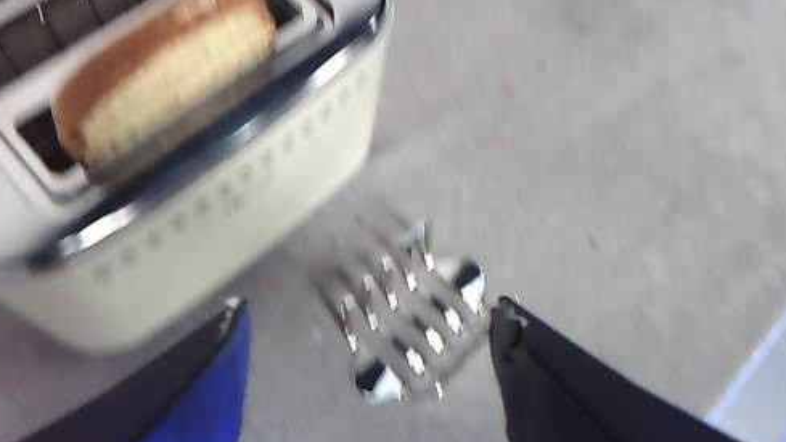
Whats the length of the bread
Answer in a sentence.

The physical length of the bread comes to roughly 107 mm.

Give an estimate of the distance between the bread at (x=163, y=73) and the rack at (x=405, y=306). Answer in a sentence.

In the real scene, the bread and the rack are separated by 251 mm, point to point.

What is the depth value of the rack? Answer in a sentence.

Relative to the camera, the rack sits at a depth of 491 mm.

